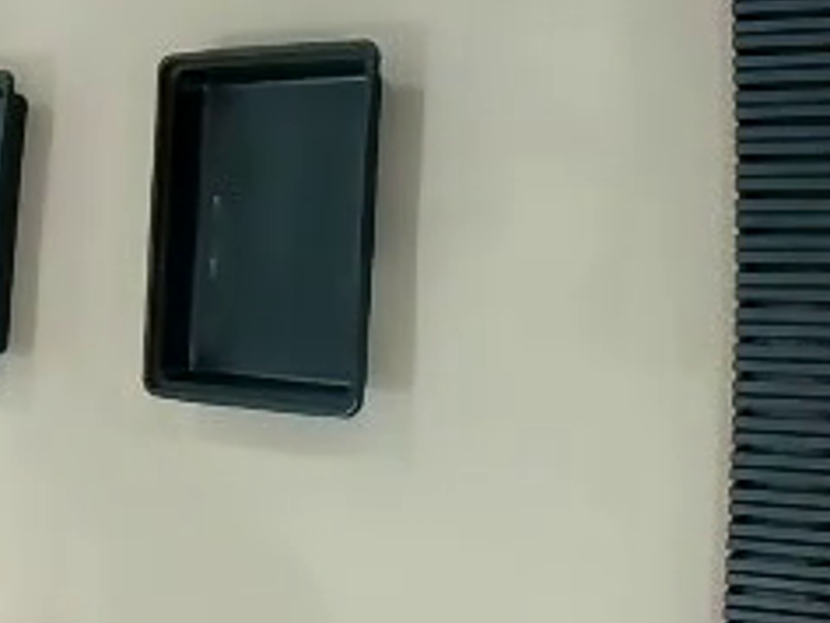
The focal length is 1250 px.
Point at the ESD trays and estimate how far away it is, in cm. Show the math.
Position in the image: (264, 225)
Opposite edges: (252, 408), (272, 48)
Size in the image = sqrt((272 - 252)**2 + (408 - 48)**2) = 361 px
Actual size ~ 19.1 cm
Depth = focal length * actual size / size in the image = 1250 * 19.1 / 361 = 66.1 cm
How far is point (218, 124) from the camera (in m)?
0.69
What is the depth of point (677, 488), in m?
0.57
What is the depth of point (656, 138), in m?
0.56
